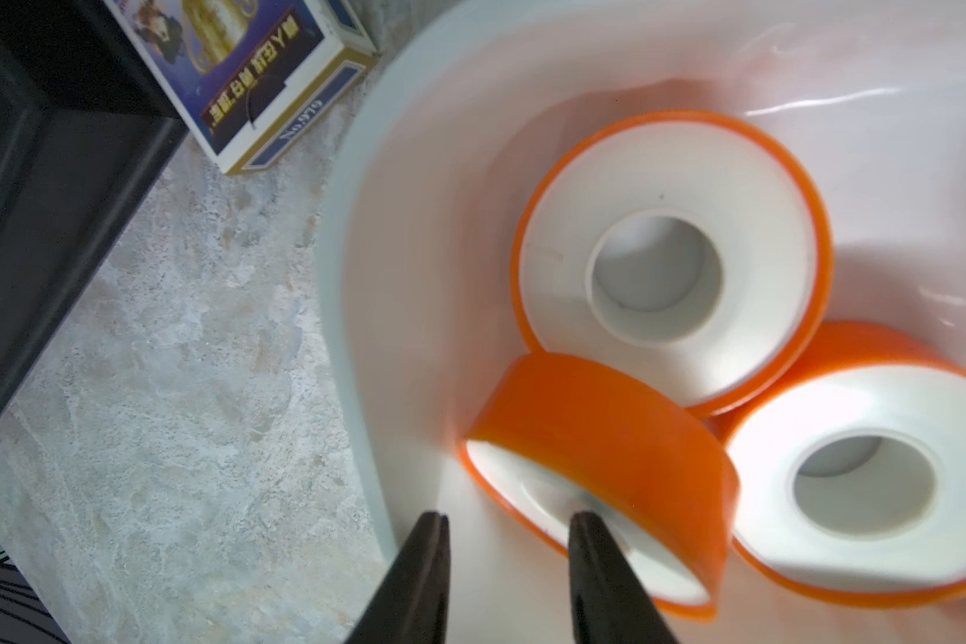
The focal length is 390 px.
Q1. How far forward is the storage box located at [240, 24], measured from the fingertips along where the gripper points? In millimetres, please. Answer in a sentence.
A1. In the pointing direction, the distance still to close between the jaws and the storage box located at [240, 24] is 72mm.

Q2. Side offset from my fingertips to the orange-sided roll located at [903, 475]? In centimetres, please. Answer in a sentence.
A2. Taken left-right from the claw, the orange-sided roll located at [903, 475] is located 10.7cm right.

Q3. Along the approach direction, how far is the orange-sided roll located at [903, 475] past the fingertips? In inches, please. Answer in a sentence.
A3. Projected onto the approach axis, the distance from the fingertips to the orange-sided roll located at [903, 475] comes to 0.5in.

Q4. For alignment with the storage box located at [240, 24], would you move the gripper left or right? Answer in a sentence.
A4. Relative to the gripper, the storage box located at [240, 24] is on the left.

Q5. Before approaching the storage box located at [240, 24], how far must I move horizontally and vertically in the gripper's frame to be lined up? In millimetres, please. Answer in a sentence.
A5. To line the gripper up with the storage box located at [240, 24] in its own frame, it should move 77mm left and 104mm up.

